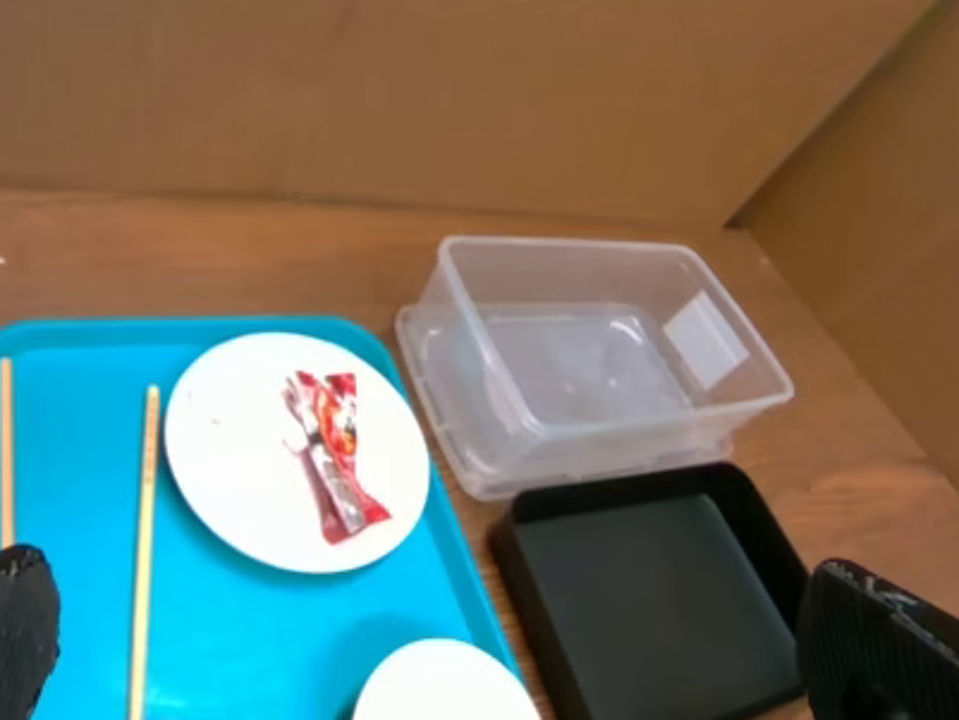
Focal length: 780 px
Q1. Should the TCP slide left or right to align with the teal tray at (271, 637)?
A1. Going by the photo, left.

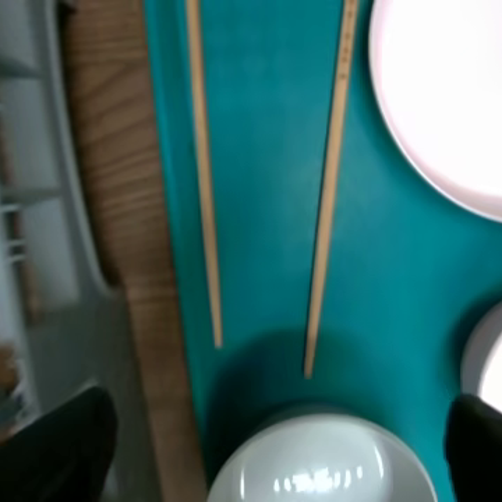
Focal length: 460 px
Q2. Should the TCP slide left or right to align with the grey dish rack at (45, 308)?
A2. Going by the photo, left.

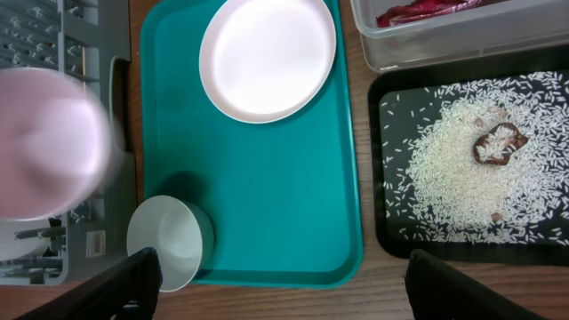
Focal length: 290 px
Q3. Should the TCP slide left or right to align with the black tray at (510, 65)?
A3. Going by the photo, right.

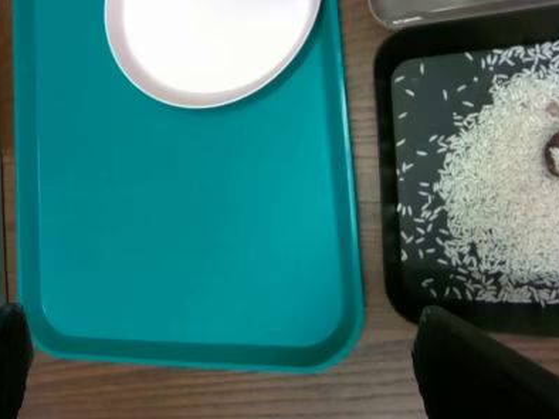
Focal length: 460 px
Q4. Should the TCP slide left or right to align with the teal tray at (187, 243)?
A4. Going by the photo, left.

